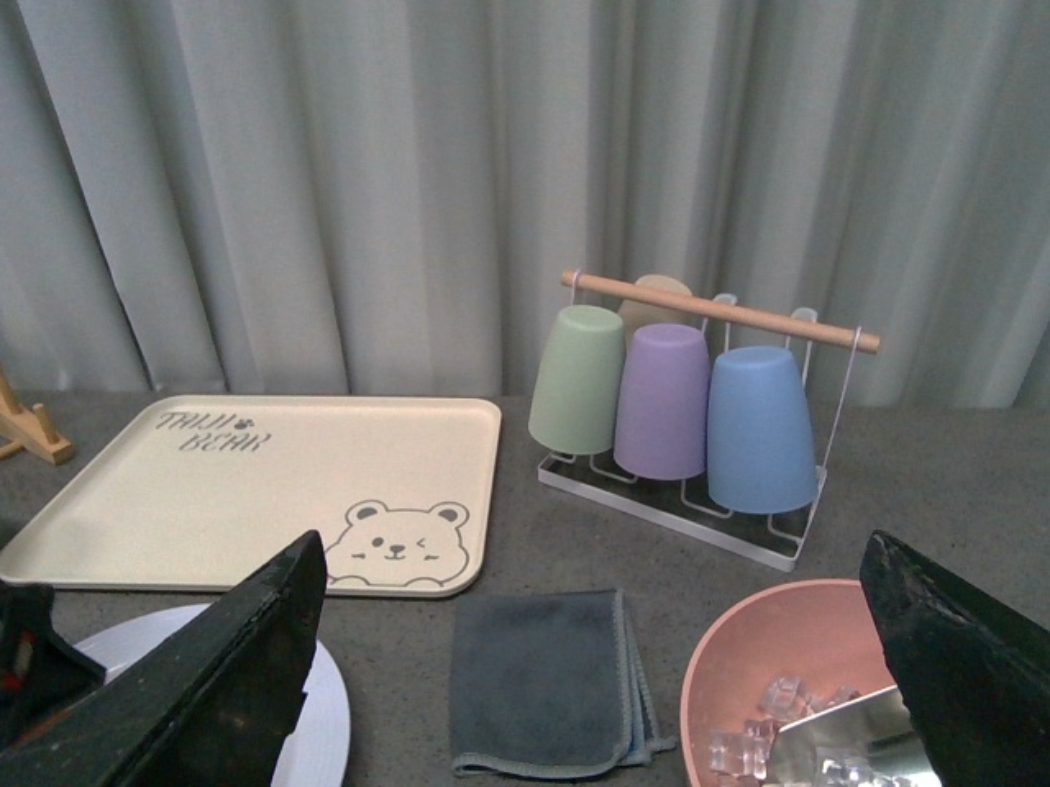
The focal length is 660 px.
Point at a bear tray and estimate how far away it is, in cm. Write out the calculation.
Location: (246, 476)
Edge pixels: (61, 490), (489, 499)
Size in the image = sqrt((489 - 61)^2 + (499 - 490)^2) = 428 px
True size ≈ 38.8 cm
Depth = focal length * true size / size in the image = 660 * 38.8 / 428 = 59.8 cm
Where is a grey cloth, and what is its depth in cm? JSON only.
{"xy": [550, 681], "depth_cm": 41.4}
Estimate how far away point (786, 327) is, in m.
0.486
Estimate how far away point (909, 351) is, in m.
0.703
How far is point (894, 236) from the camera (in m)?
0.656
